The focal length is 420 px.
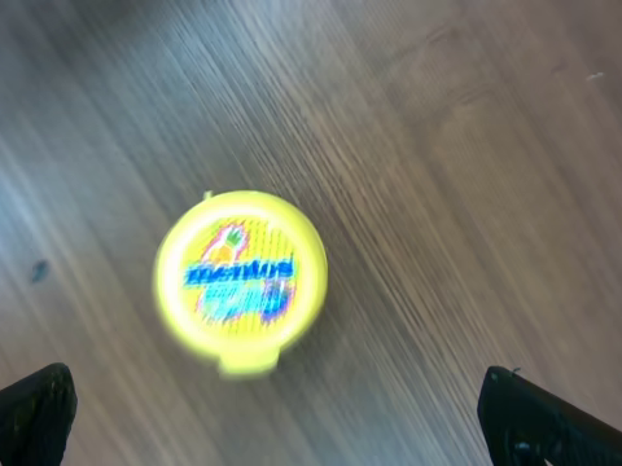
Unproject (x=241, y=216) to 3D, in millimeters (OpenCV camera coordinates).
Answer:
(-22, -5, 130)

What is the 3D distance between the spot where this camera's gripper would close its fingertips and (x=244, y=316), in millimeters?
38

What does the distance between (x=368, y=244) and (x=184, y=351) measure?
11.6cm

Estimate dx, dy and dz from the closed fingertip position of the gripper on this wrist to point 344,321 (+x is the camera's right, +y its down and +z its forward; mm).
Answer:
(26, 14, 138)

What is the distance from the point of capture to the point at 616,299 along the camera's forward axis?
9.75 inches

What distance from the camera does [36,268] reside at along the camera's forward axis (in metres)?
0.21

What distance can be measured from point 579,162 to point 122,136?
24.8cm

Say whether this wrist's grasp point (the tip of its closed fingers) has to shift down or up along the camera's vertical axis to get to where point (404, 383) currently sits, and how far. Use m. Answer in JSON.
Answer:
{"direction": "down", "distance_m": 0.049}

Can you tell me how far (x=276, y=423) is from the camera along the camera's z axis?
0.764 ft

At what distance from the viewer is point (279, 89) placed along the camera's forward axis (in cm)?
22.2

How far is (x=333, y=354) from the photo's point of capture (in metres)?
0.23

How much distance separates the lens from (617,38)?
238 millimetres

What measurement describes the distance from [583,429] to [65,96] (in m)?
0.25

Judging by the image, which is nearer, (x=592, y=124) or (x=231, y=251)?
(x=231, y=251)

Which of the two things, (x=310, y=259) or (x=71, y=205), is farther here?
(x=71, y=205)

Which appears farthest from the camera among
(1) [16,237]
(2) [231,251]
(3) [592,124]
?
(3) [592,124]

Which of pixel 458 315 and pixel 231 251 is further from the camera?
pixel 458 315

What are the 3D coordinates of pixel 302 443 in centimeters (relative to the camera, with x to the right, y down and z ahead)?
(-0.5, 11.8, 23.5)

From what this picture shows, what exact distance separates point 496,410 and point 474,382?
0.17m

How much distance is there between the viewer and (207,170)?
0.22 meters

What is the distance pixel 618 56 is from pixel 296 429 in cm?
26.9

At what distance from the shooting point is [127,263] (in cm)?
21.9

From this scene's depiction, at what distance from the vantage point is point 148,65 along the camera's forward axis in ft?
0.70

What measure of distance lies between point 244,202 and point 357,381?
0.15 m

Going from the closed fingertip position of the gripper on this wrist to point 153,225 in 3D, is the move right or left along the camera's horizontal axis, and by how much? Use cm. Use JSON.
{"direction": "left", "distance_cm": 7.7}

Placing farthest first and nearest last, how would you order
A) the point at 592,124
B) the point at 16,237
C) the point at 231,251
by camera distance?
1. the point at 592,124
2. the point at 16,237
3. the point at 231,251

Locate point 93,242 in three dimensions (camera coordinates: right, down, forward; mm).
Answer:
(-117, 5, 217)
